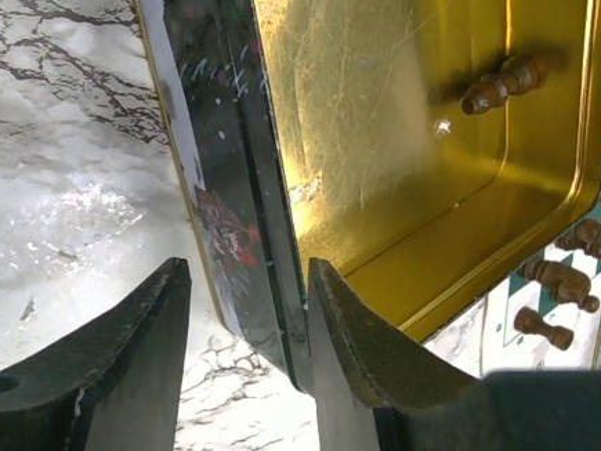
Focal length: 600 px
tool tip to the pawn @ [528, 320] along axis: 95 mm
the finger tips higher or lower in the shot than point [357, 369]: higher
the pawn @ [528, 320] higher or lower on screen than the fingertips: lower
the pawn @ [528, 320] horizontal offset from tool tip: right: 164 mm
